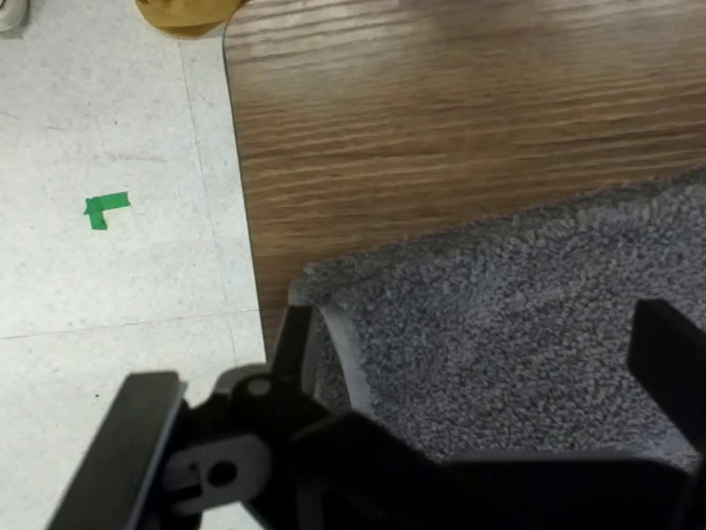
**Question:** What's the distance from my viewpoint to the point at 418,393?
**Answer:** 19.9 centimetres, roughly.

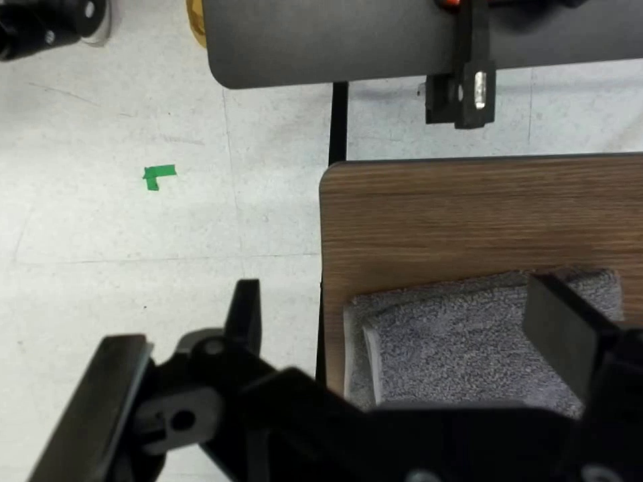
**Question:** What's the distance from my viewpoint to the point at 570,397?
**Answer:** 32.0 centimetres, roughly.

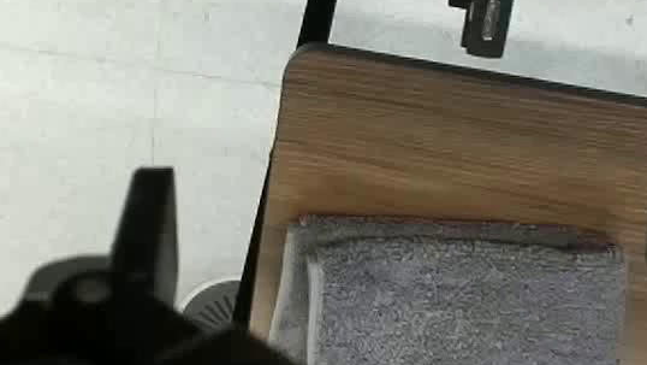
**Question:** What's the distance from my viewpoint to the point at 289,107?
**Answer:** 47.6 centimetres, roughly.

